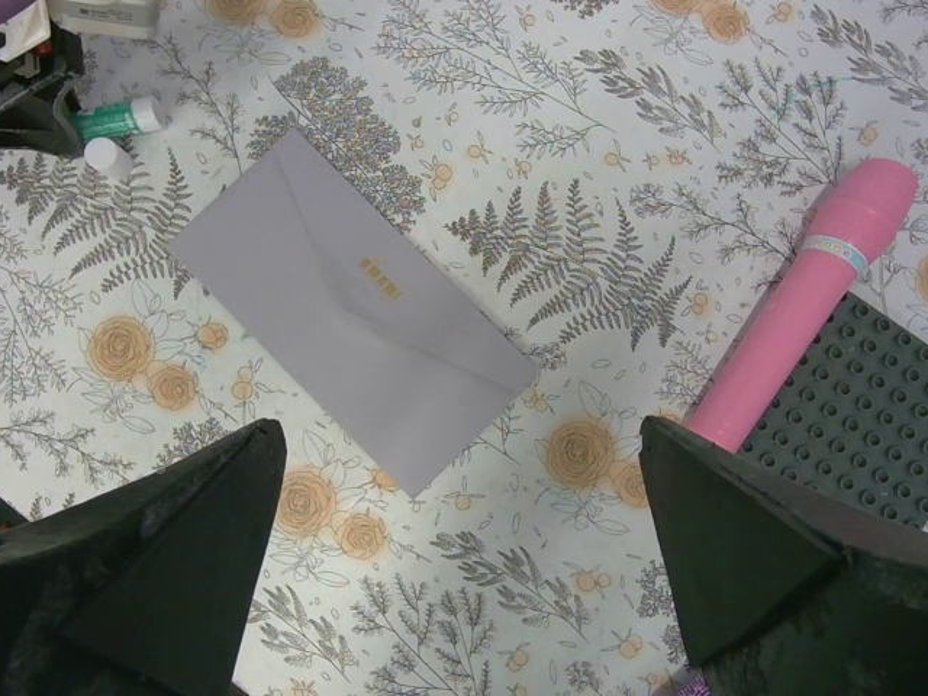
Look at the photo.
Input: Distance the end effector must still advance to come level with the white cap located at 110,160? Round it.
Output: Roughly 10 in.
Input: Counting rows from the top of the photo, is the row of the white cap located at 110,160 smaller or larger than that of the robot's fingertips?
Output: The row number is smaller for the white cap located at 110,160.
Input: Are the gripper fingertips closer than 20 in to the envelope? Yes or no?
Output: yes
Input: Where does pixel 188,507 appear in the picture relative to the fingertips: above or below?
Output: Pixel 188,507 appears below the fingertips in the picture.
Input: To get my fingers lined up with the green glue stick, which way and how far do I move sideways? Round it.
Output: About 8 in to the left.
